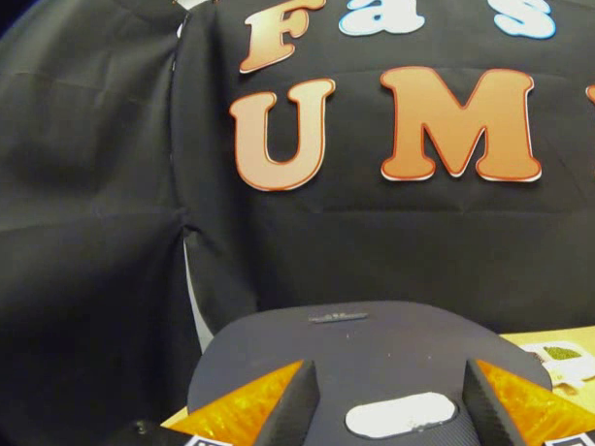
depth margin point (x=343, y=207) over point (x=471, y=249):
12.6 cm.
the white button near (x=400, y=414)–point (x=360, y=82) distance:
74.3 cm.
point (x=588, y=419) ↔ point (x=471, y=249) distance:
60.7 cm.
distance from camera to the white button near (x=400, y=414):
11.0 cm.
